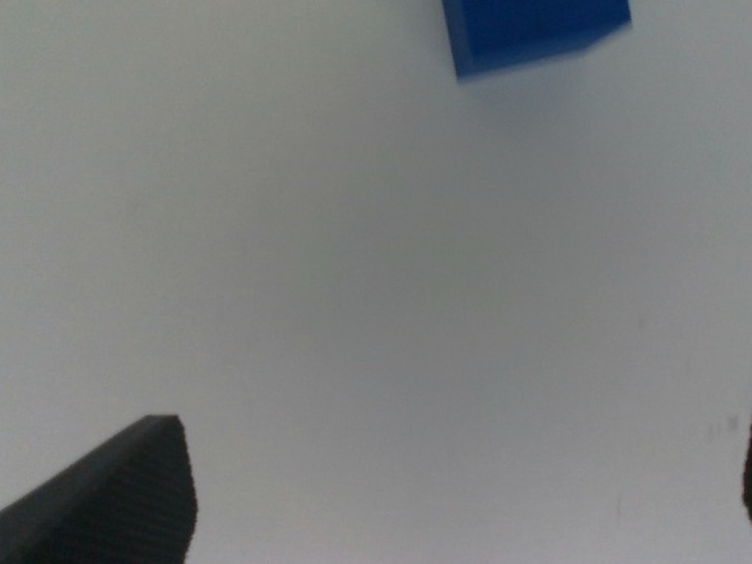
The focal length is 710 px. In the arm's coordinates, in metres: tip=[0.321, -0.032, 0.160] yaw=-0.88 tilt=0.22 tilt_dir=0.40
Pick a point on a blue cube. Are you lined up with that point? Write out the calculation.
Blue cube: pixel (508, 32)
Where the gripper would land: (425, 284)
Offset right in the picture ≈ 0.027 m
Offset up in the picture ≈ 0.086 m
Picture right, in the arm's axes = (cos(yaw), sin(yaw)) = (cos(-0.88), sin(-0.88)) = (0.637, -0.771)
Picture up, in the arm's axes = (-sin(yaw), cos(yaw)) = (0.771, 0.637)
Move = offset right × picture right + offset up × picture up = 0.027 × (0.637, -0.771) + 0.086 × (0.771, 0.637) = (0.084, 0.034) m
Goal = tip + move = (0.321, -0.032) + (0.084, 0.034) = (0.405, 0.002) m
Length of the move = √(0.084² + 0.034²) = 0.091 m
Lined up (within 0.02 m)? 0.091 ≥ 0.02, so no
